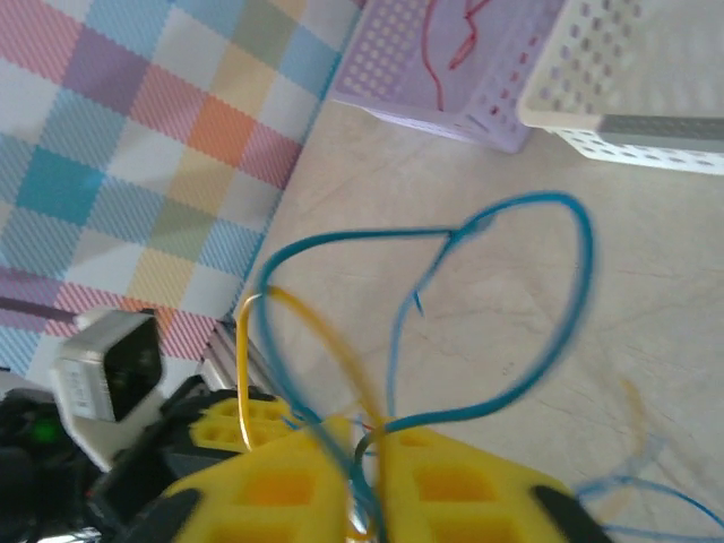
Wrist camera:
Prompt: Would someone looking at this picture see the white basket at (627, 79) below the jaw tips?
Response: No.

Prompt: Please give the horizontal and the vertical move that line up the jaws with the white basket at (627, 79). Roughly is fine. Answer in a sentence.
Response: You'd go 20 centimetres to the right and 6 centimetres up.

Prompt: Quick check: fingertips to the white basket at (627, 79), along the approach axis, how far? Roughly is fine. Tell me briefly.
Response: 29 centimetres forward.

